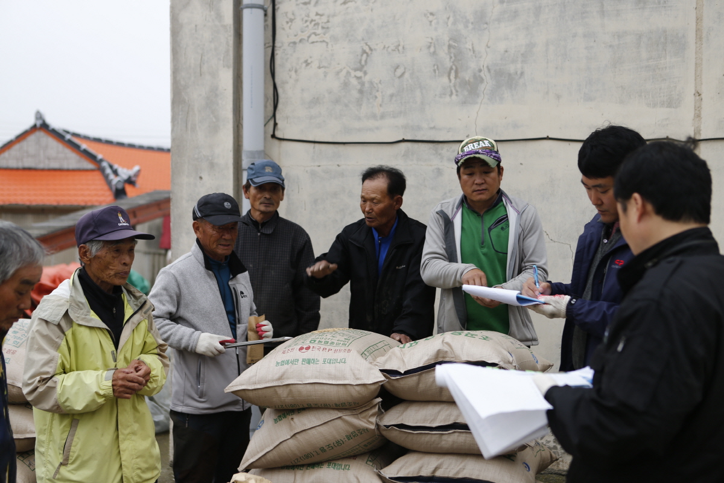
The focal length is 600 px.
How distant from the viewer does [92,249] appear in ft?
8.39

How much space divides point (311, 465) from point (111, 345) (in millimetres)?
1058

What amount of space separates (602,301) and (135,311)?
1975mm

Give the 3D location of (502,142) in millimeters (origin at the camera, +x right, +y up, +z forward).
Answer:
(994, 701, 4227)

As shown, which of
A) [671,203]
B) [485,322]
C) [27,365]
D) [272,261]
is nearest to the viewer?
[671,203]

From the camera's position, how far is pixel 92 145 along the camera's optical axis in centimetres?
2286

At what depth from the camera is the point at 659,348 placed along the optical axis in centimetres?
127

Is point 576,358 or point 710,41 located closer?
point 576,358

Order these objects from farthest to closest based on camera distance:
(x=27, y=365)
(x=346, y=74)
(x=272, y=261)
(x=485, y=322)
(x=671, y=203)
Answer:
(x=346, y=74), (x=272, y=261), (x=485, y=322), (x=27, y=365), (x=671, y=203)

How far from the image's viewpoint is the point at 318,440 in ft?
8.82

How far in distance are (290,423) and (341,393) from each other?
33cm

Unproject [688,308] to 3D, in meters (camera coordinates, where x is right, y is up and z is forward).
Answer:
(0.70, -0.14, 1.29)

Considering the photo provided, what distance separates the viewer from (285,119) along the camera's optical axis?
4.73 meters

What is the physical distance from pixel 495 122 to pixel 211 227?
2220 millimetres

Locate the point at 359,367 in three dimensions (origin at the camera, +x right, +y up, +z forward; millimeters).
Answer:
(-9, -553, 2633)

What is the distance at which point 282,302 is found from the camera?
376 centimetres

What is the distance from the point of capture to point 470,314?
3.18m

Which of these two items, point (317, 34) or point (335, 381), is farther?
point (317, 34)

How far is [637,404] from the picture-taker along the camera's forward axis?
4.18 ft

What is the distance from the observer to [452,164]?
14.3ft

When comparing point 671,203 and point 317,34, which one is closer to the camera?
point 671,203

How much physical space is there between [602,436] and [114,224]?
6.91ft

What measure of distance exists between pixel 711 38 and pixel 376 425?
3.25 metres
